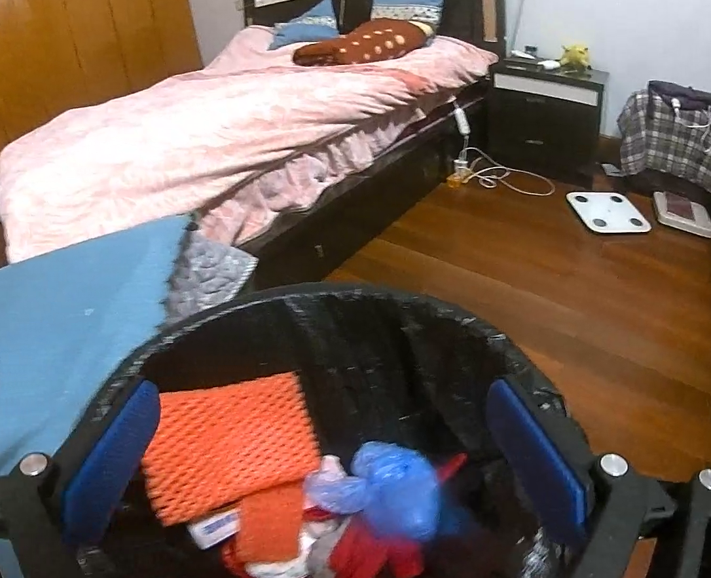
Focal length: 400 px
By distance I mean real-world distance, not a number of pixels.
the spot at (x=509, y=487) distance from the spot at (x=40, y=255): 70 centimeters.
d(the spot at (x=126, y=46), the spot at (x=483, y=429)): 361 centimeters.
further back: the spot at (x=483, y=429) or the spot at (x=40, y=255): The spot at (x=40, y=255).
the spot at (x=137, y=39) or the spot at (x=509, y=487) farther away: The spot at (x=137, y=39).
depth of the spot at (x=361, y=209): 121 centimeters.
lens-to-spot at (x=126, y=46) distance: 246 centimeters.
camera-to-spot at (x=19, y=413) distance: 27 centimeters.
